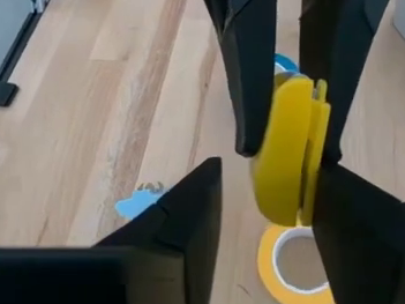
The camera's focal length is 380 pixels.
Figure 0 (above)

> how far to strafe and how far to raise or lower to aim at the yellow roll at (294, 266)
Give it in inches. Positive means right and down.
[1.4, 5.6]
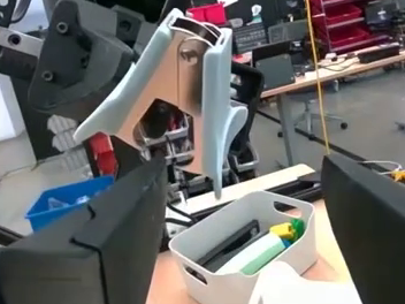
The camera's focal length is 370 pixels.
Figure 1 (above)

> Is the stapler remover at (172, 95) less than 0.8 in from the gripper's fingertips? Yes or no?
no
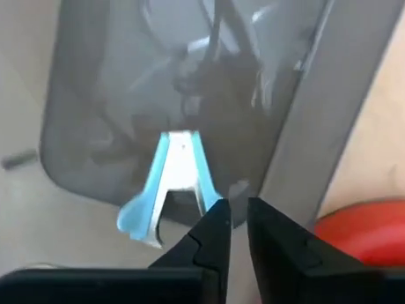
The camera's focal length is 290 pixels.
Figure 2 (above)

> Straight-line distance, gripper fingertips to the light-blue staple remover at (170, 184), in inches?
1.5
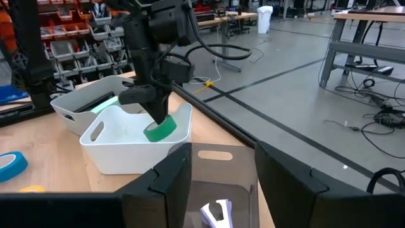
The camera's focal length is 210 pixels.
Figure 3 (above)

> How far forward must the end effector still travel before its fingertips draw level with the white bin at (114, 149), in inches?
8.3
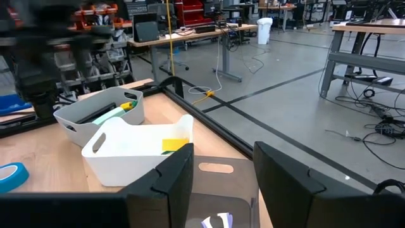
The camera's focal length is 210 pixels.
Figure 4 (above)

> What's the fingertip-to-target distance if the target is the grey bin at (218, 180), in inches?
9.9
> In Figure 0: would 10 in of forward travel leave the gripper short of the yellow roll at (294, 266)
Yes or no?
no
